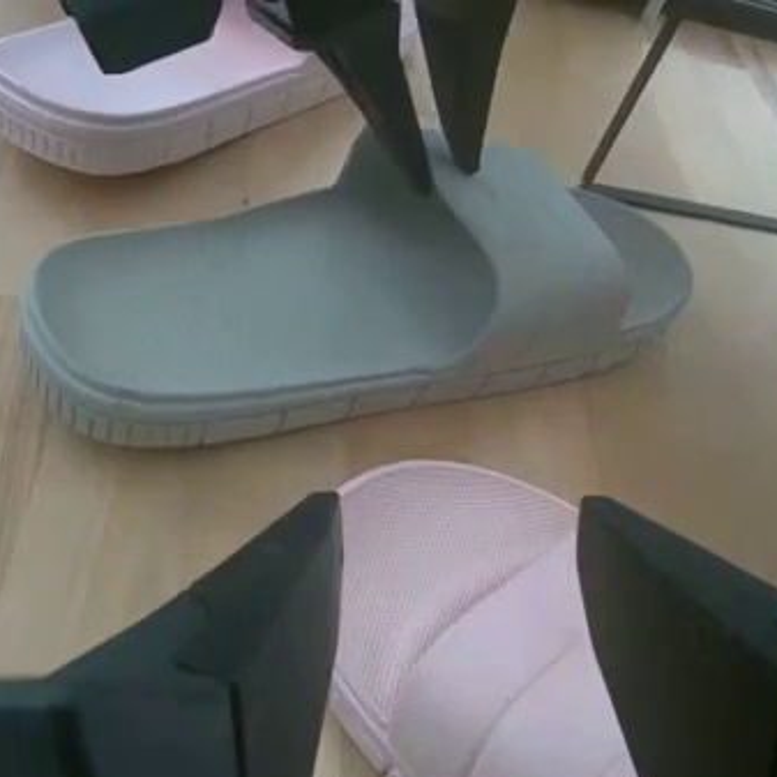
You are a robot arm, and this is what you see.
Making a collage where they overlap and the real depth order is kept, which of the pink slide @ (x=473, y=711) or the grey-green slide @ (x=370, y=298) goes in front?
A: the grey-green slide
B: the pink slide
B
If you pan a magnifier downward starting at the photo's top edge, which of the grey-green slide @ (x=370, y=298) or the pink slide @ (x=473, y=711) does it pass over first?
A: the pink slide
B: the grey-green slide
B
